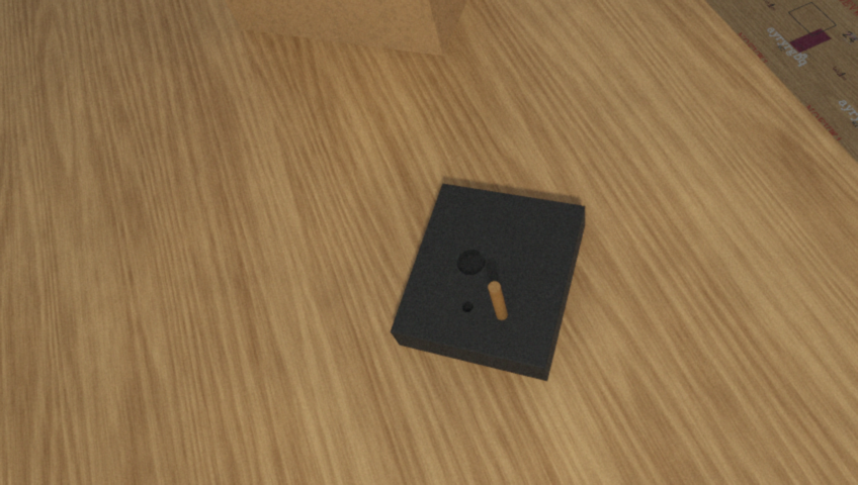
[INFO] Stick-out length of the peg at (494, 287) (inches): 1
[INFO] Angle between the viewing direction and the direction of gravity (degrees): 31
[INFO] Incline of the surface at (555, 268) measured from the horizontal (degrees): 0
